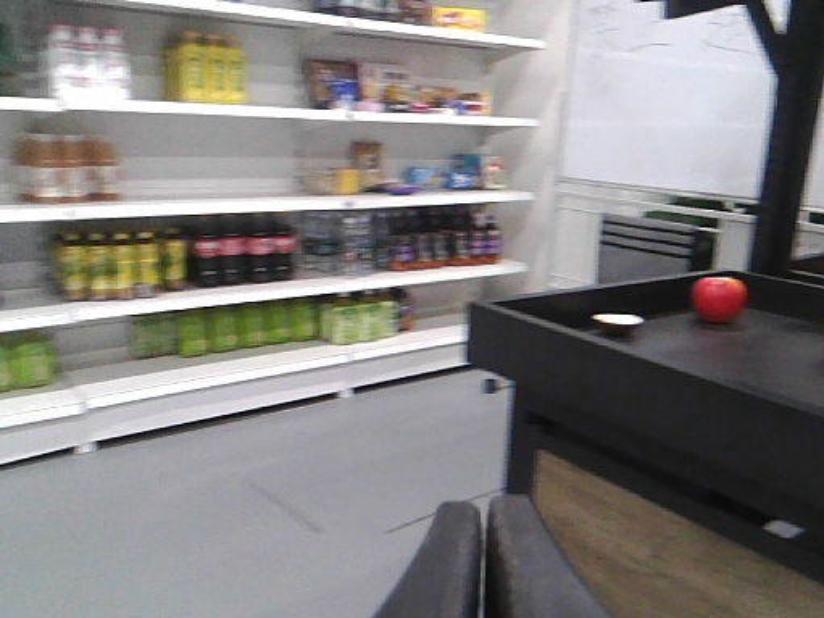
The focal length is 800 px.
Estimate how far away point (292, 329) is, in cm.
299.1
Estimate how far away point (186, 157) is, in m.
2.73
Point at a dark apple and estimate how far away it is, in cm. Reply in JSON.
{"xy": [719, 297], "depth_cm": 144.5}
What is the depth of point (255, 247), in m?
2.76
